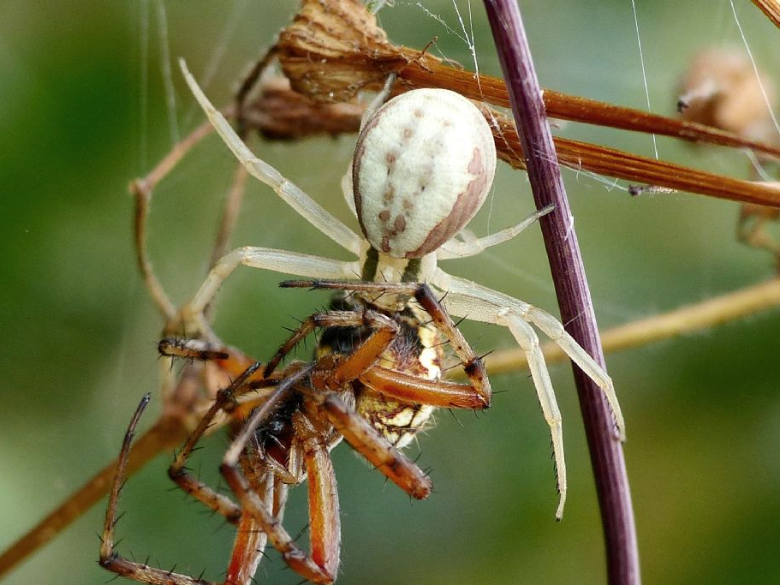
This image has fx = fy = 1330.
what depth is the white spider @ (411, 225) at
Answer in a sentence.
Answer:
The camera is separated from the white spider @ (411, 225) by 0.046m.
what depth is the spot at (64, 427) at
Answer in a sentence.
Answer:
The camera is separated from the spot at (64, 427) by 0.067m.
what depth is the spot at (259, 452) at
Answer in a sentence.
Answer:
The camera is separated from the spot at (259, 452) by 0.051m.
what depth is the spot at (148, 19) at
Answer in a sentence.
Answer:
The camera is separated from the spot at (148, 19) by 0.066m.
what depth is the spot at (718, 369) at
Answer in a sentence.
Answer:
The camera is separated from the spot at (718, 369) by 0.068m.
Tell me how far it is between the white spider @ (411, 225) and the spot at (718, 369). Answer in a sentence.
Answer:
The distance separating the white spider @ (411, 225) and the spot at (718, 369) is roughly 0.028m.
